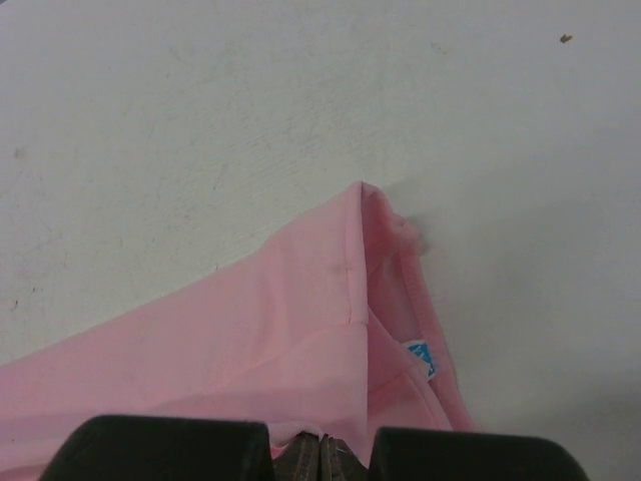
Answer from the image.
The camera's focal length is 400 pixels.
> Depth of the tiny blue tag from the viewer (cm)? Write 'not visible' for anything that's not in the picture.
22.2 centimeters
> Guess how far point [526, 284] is from the lens. Give it in cm.
22.0 centimeters
